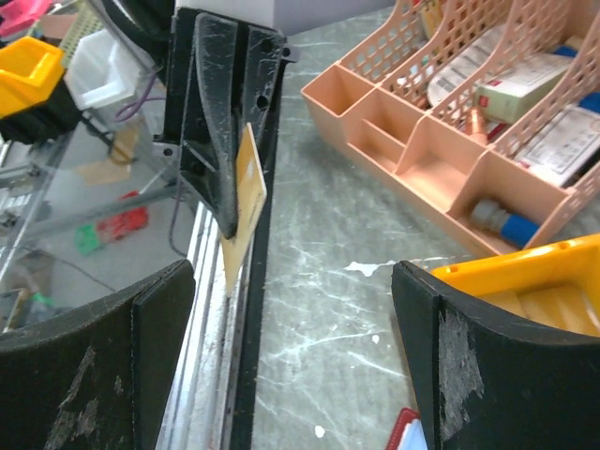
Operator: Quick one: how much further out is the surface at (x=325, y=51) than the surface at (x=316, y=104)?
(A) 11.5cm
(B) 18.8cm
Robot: B
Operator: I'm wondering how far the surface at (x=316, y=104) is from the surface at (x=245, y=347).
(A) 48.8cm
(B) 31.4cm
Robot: B
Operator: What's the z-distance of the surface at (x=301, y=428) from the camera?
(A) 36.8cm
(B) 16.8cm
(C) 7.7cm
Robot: A
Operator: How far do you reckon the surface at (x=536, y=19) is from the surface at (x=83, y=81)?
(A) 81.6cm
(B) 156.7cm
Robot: A
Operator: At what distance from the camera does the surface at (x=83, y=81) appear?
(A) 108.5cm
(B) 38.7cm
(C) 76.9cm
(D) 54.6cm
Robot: C
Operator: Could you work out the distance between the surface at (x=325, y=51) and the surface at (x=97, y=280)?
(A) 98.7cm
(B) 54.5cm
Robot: B
